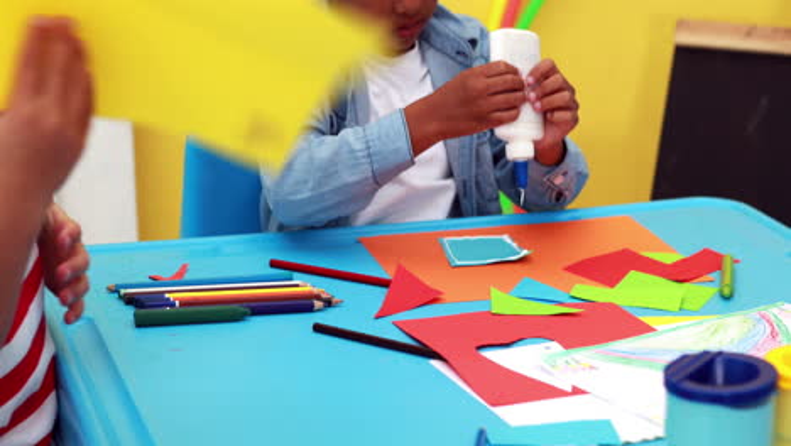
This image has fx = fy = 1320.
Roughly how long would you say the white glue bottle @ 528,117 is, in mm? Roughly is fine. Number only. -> 168
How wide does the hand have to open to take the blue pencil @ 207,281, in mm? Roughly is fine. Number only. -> 6
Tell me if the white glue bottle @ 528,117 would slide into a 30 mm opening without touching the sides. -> no
